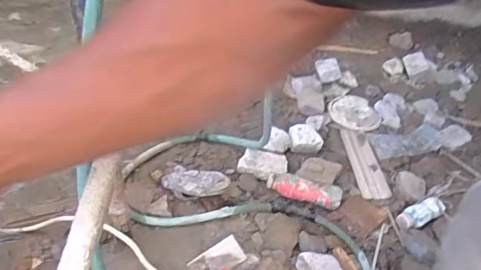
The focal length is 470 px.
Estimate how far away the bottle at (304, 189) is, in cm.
118.9
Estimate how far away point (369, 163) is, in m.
1.324
